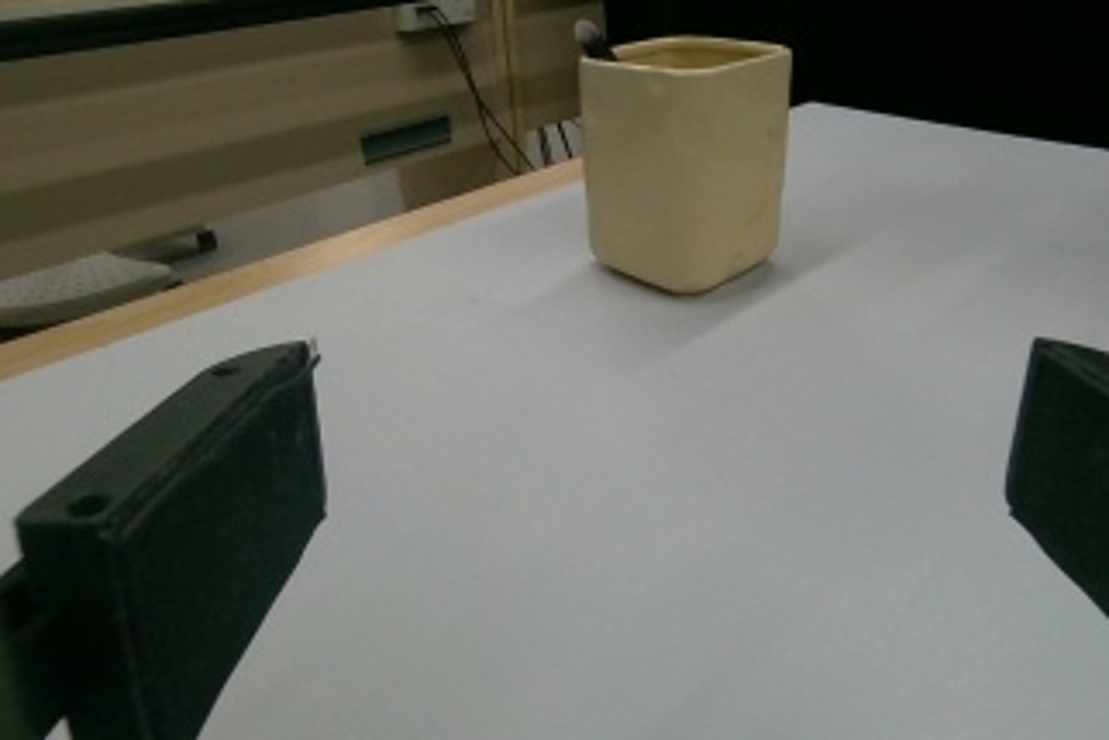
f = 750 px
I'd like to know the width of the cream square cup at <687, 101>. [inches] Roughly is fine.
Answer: 4 inches
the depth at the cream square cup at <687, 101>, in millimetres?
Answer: 317 millimetres
